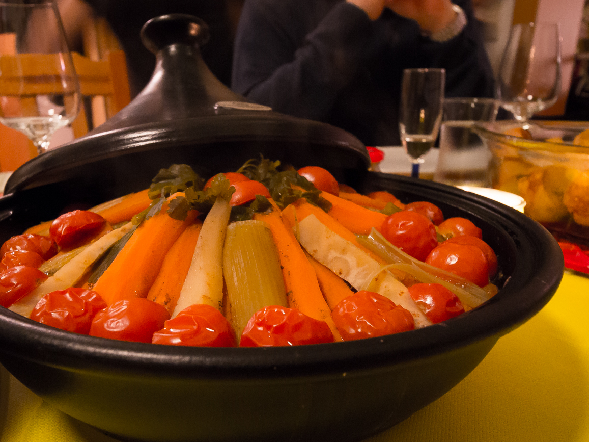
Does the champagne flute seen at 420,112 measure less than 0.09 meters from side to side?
yes
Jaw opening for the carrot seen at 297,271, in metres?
0.017
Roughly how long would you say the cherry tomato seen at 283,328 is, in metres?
0.037
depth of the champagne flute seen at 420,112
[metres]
0.722
